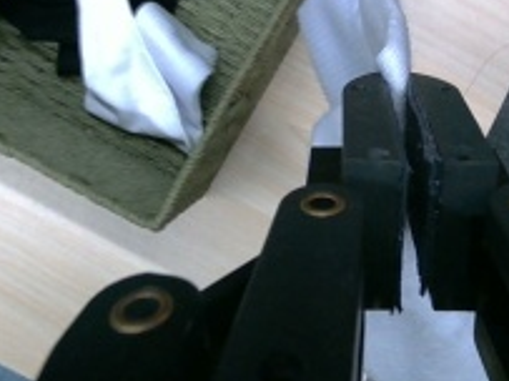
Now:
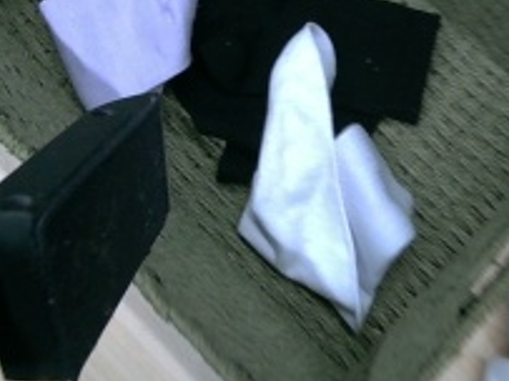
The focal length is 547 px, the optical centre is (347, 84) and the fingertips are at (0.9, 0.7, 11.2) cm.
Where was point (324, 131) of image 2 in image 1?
[125, 14]
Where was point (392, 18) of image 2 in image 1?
out of view
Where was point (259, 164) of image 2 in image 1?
[82, 51]
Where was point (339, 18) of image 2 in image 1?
out of view
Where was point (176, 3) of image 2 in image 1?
out of view
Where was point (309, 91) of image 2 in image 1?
out of view
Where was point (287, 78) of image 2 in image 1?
out of view
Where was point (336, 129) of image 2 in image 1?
[133, 10]
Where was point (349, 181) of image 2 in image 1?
[153, 45]
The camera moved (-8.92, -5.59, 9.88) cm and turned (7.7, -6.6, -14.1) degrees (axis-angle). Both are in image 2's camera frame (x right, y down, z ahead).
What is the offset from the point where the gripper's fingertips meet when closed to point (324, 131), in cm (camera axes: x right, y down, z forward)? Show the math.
Match in image 1: (125, 14)
Lens distortion: small
With the camera's turn undone = (125, 14) rotated by (-7.7, 6.6, 14.1) degrees = (211, 47)
Disparity in x = 211 − 324 = -113 px
Pixels from centre = 211 − 347 = -136 px
Depth = (focal length × move right − pixels from centre × move ahead) ÷ disparity = (547 × (-8.92) − (-136) × 9.88) ÷ (-113) = (-4879.24 − (-1343.68)) ÷ (-113) = -3535.56 ÷ (-113) = 31.3 cm
Right of the camera = (x − centre x) × depth ÷ focal length = (324 − 347) × 31.3 ÷ 547 = -1.3 cm
Down from the camera = (y − centre y) × depth ÷ focal length = (131 − 84) × 31.3 ÷ 547 = 2.7 cm
Offset = (right, down, depth) − fingertips = (-1.3, 2.7, 31.3) − (0.9, 0.7, 11.2) = (-2.2, 2.0, 20.1) cm
Between the fingers? no
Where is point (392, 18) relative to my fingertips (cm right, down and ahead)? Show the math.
Match in image 1: out of view, so can't triangulate
Depth ≈ 34.2 cm
Right of the camera = (x − centre x) × depth ÷ focal length = (392 − 347) × 34.2 ÷ 547 = 2.8 cm
Down from the camera = (y − centre y) × depth ÷ focal length = (18 − 84) × 34.2 ÷ 547 = -4.1 cm
Offset = (right, down, depth) − fingertips = (2.8, -4.1, 34.2) − (0.9, 0.7, 11.2) = (1.9, -4.8, 23.0) cm
Between the fingers? no
